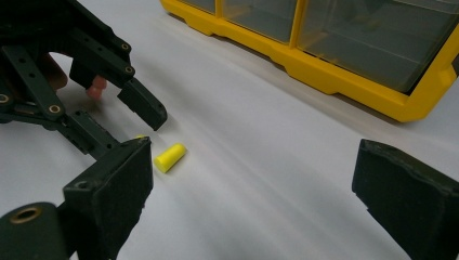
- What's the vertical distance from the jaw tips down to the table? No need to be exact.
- 0.06 m
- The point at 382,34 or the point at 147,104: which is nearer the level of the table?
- the point at 147,104
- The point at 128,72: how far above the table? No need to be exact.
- 0.05 m
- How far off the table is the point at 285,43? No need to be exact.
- 0.03 m
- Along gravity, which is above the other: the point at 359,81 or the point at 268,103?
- the point at 359,81
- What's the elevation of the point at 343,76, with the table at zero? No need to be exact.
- 0.02 m
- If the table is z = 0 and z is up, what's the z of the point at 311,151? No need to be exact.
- 0.00 m
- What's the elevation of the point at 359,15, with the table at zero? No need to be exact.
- 0.07 m
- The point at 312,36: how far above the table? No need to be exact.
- 0.04 m
